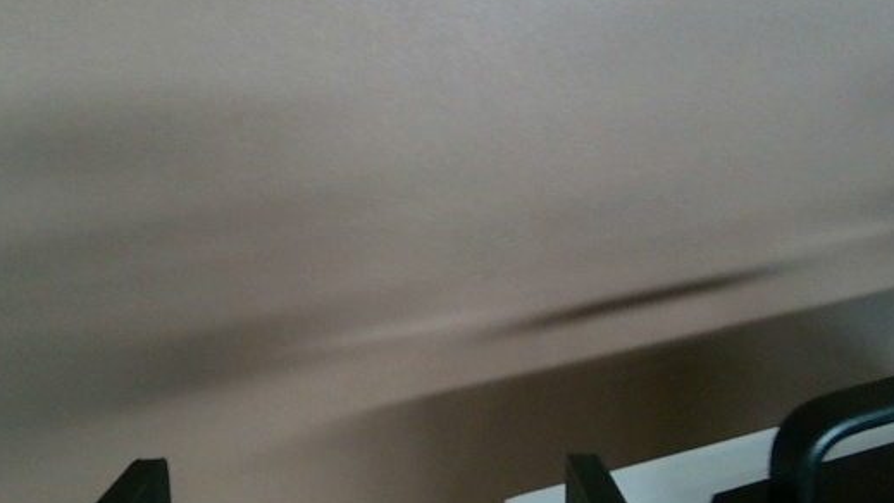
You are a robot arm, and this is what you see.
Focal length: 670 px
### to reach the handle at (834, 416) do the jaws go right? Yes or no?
yes

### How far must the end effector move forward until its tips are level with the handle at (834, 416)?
About 3 cm along the axis.

